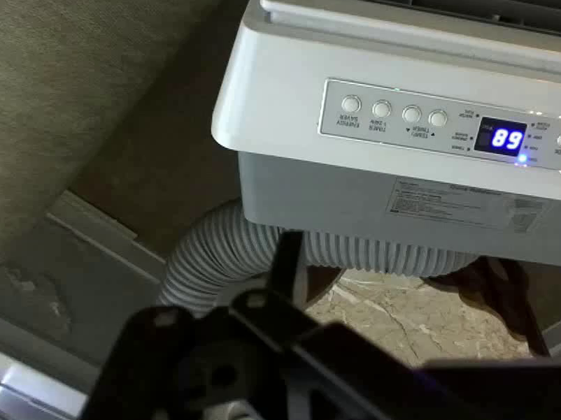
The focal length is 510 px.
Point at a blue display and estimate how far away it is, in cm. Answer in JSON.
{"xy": [500, 135], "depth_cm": 44.2}
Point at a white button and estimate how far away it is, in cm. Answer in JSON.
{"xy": [413, 112], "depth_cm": 43.1}
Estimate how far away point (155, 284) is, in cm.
158.1
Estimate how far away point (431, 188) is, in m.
0.492
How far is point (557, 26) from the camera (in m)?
0.478
